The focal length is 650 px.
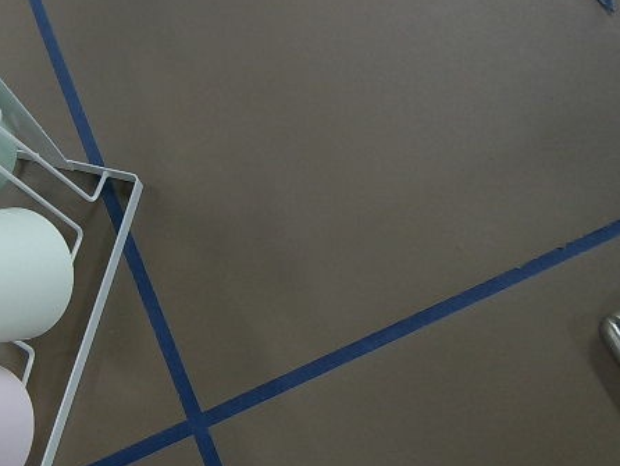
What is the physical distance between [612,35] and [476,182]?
0.162 meters

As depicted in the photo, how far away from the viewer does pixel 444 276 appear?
0.440m

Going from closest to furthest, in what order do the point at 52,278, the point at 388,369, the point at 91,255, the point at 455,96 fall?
the point at 52,278
the point at 388,369
the point at 91,255
the point at 455,96

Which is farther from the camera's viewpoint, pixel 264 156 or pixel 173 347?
pixel 264 156

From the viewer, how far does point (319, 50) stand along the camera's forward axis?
501 millimetres

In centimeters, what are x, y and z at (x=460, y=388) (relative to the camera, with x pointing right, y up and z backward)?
(9.5, -9.8, -41.6)

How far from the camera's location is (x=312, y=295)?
0.437 m

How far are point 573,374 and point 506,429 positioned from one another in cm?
5.5

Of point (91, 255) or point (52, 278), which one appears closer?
point (52, 278)

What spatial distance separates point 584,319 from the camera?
43.0 centimetres

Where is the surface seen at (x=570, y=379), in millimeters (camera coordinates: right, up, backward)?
(163, -91, -417)

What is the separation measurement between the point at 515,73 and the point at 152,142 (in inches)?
10.82

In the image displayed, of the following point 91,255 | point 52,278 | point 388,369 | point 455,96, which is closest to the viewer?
point 52,278

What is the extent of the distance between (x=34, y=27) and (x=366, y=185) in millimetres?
302

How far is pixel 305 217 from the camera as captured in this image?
456 millimetres

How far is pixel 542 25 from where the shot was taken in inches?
19.86

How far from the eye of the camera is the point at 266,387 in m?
0.417

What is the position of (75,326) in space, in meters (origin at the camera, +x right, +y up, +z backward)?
(-0.159, -0.063, -0.431)

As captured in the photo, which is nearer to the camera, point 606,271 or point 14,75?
point 606,271

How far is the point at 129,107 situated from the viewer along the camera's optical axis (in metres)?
0.487

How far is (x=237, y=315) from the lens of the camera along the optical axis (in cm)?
43.3

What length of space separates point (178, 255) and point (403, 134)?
0.184 meters

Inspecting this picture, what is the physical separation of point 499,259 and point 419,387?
103 mm
